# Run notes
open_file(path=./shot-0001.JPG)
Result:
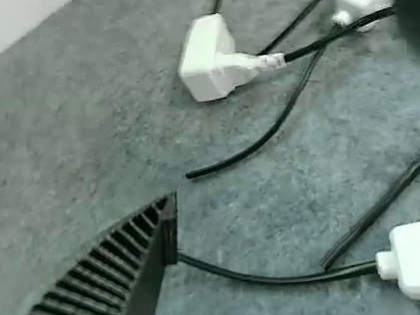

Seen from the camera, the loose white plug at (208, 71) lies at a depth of 25.2 centimeters.
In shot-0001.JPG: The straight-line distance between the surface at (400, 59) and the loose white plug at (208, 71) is 10.2 centimeters.
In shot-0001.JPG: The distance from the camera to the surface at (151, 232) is 11.1 centimeters.
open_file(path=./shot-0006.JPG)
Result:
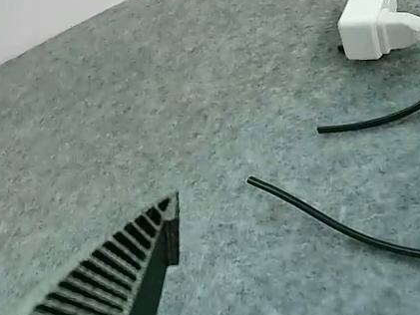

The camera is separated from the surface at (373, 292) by 20.1 centimeters.
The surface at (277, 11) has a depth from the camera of 32.9 centimeters.
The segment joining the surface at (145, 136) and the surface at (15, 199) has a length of 11.8 centimeters.
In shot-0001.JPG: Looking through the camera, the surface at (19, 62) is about 39.6 centimeters away.
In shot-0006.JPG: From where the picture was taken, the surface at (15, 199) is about 34.6 centimeters away.
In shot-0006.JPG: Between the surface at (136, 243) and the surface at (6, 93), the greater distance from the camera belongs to the surface at (6, 93).
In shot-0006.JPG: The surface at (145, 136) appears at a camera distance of 31.9 centimeters.
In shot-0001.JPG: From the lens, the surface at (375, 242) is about 20.7 centimeters away.
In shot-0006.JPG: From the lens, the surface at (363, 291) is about 20.3 centimeters away.
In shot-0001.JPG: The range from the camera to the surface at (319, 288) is 20.8 centimeters.
